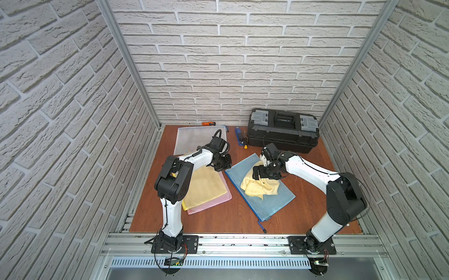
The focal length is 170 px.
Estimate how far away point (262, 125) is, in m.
0.99
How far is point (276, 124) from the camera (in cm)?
102.8
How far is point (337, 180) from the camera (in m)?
0.49
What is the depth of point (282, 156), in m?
0.66
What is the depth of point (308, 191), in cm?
92.4
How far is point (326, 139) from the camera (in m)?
1.21
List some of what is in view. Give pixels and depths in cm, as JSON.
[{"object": "orange handled screwdriver", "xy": [209, 123], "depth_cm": 123.1}]
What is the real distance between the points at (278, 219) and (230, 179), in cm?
31.5
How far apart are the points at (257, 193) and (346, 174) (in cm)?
47.4
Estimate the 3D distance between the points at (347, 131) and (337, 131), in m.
0.10
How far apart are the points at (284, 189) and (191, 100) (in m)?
0.79
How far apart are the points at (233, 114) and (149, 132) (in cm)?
59.0
